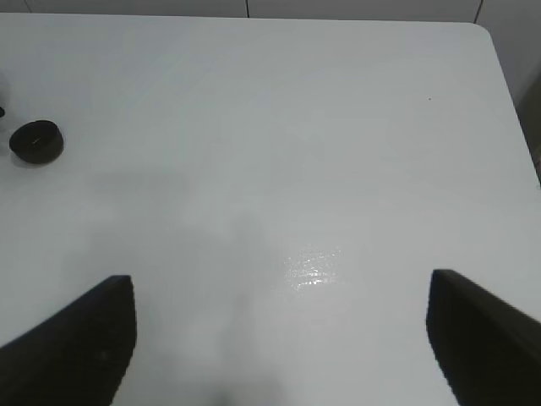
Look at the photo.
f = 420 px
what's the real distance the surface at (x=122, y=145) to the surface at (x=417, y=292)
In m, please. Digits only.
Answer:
0.353
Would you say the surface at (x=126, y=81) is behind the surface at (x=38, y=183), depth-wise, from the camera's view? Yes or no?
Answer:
Yes
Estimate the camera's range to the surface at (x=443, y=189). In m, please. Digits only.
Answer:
0.453
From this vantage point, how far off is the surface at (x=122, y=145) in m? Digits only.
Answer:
0.493
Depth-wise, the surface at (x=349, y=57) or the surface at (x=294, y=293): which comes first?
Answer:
surface at (x=294, y=293)
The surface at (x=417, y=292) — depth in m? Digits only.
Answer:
0.384
